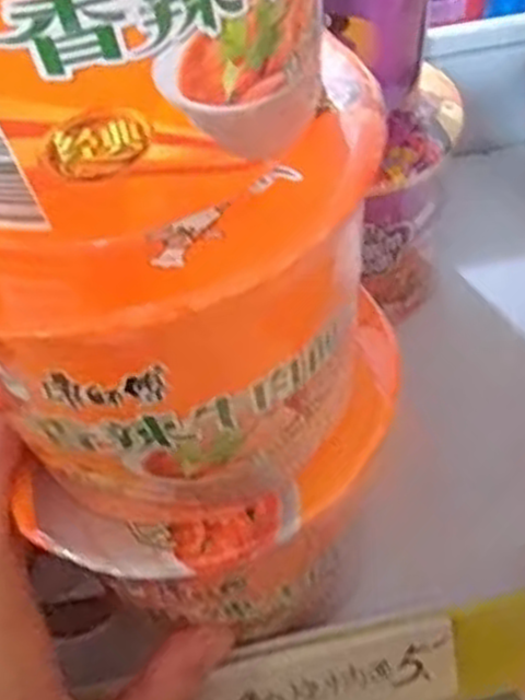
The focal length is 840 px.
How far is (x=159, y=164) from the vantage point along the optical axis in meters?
0.171

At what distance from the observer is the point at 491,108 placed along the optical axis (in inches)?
20.08

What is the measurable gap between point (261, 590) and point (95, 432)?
0.333ft

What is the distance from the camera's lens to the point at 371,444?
10.59 inches

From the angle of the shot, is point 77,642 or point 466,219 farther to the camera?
point 466,219

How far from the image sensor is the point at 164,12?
0.144 m

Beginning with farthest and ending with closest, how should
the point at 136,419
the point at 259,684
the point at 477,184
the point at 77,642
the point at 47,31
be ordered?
the point at 477,184 > the point at 77,642 > the point at 259,684 > the point at 136,419 > the point at 47,31

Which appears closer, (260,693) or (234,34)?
(234,34)

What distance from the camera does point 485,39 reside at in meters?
0.472

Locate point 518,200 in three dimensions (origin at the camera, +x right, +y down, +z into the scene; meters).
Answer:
(0.171, -0.099, 0.538)

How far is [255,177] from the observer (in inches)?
7.57

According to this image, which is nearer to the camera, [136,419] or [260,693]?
[136,419]

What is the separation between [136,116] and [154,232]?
0.034 m

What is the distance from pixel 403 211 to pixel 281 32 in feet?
0.709

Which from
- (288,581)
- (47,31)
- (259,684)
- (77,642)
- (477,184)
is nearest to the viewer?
(47,31)

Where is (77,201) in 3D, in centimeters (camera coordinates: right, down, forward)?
(-3.8, -3.1, 17.6)

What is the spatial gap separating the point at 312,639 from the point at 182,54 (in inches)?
8.97

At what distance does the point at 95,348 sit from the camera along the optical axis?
19.7 centimetres

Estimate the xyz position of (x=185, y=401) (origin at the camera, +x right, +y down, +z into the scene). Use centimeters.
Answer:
(-1.8, 1.1, 20.9)

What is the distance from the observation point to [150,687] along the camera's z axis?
299mm

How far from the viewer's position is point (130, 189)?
174mm

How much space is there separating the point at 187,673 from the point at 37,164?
19.4 centimetres
